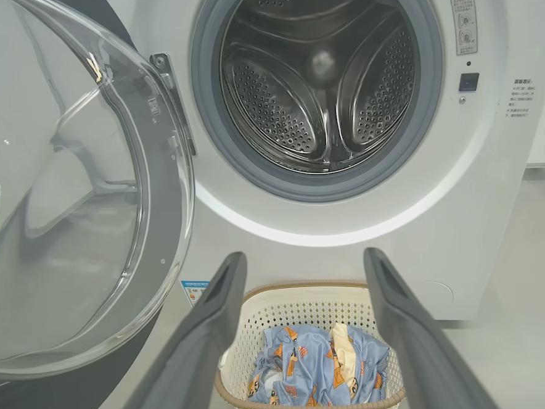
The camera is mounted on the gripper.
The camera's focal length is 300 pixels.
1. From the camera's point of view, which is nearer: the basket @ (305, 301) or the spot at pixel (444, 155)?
the spot at pixel (444, 155)
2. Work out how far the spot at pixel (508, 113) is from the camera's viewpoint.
approximately 36.2 centimeters
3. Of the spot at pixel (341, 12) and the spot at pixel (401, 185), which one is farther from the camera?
the spot at pixel (401, 185)
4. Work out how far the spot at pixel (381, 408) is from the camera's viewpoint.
approximately 35.7 centimeters
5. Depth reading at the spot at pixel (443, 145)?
approximately 41.2 centimeters
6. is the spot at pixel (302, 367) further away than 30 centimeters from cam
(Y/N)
Y
